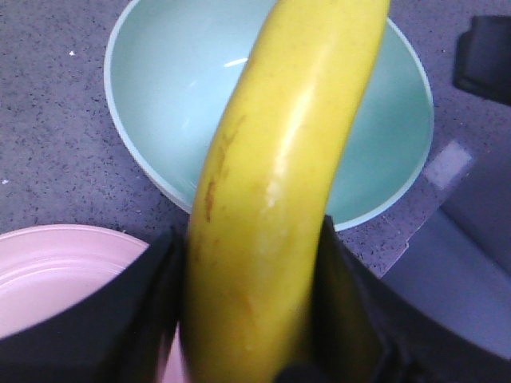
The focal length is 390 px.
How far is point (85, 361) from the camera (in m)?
0.061
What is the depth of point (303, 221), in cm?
10.4
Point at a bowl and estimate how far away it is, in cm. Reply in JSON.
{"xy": [176, 55], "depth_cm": 28.7}
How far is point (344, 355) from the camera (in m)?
0.090
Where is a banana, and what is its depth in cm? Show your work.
Position in the image: (275, 151)
Edge pixels: (203, 171), (327, 199)
Size in the image = √((327 − 203)² + (199 − 171)²) = 127 px
Actual size ≈ 3.6 cm
Distance = focal length × actual size ÷ size in the image = 390 × 3.6 ÷ 127 = 11.1 cm
